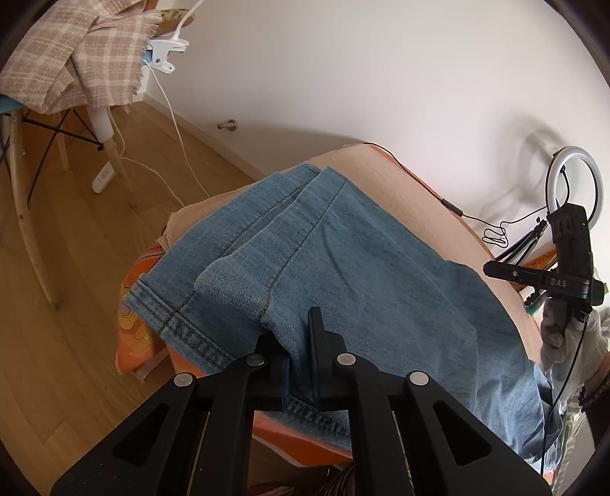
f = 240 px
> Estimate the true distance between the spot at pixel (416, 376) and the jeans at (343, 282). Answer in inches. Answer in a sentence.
Measured in 3D, the distance from the spot at pixel (416, 376) to the jeans at (343, 282) is 4.1 inches.
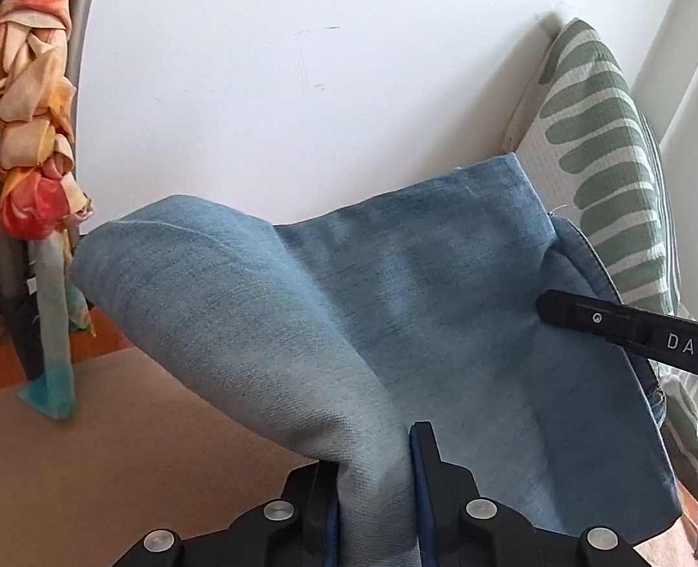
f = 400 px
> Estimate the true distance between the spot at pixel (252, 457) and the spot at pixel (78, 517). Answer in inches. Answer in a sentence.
Measured in 3D, the distance from the spot at pixel (252, 457) to the spot at pixel (78, 517) is 4.6 inches.
